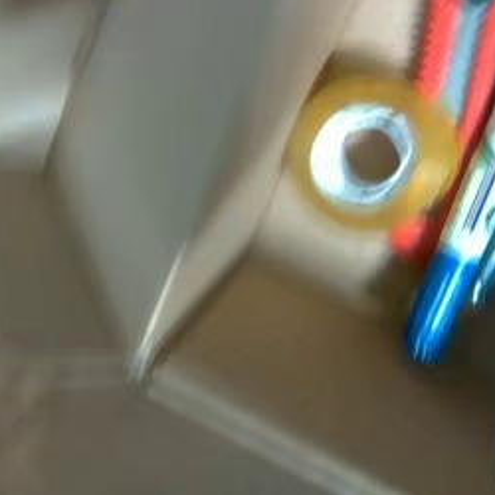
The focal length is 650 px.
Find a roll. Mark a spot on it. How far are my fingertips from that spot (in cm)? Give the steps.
Where the fingertips would meet: pixel (185, 410), depth ≈ 9.5 cm
Roll: pixel (373, 151), depth ≈ 23.0 cm
Forward = object depth - fingertip depth = 23.0 - 9.5 = 13.5 cm
Right of the fingertips ≈ 6.5 cm
Down from the fingertips ≈ -4.5 cm
Total distance = √(forward² + right² + down²) = √(13.5² + 6.5² + (-4.5)²) = 15.6 cm
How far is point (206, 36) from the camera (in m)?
0.169
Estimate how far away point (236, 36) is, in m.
0.155
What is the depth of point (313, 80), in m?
0.224
